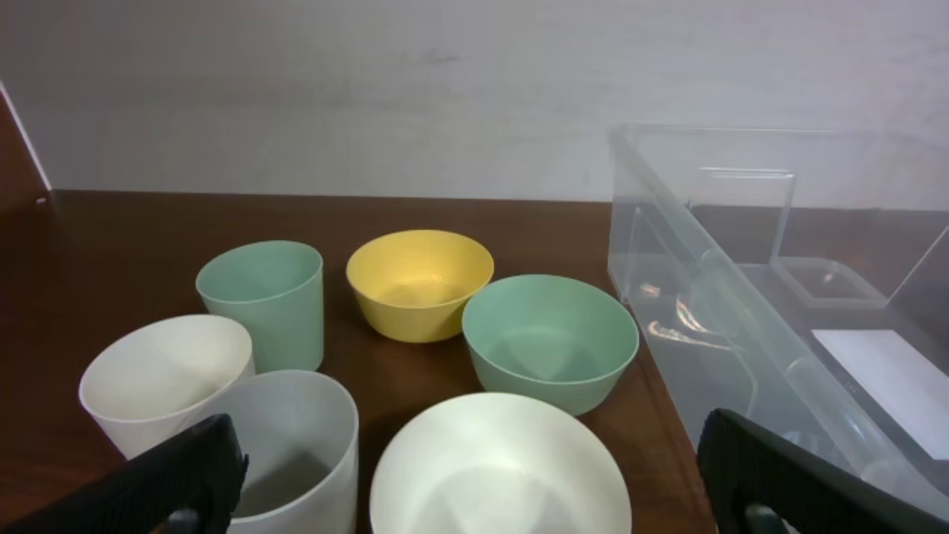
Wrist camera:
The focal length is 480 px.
planar fingertip move to the white bowl @ (496,466)	Right 1.2 cm / down 15.0 cm
the white bowl @ (496,466) camera depth	27.5 cm
the container @ (552,334) approach depth from fingertips	25.5 cm
the container @ (552,334) left/right from fingers	Right 6.1 cm
the yellow bowl @ (420,269) lateral offset relative to the gripper	Left 5.2 cm
remaining fingertip advance to the yellow bowl @ (420,269)	33.0 cm
